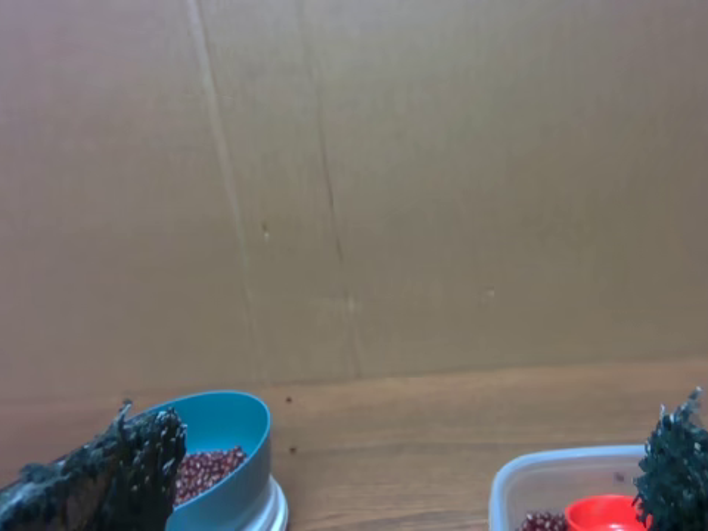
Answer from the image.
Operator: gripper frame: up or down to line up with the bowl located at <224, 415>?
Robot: Down
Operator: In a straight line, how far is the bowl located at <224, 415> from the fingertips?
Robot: About 433 mm
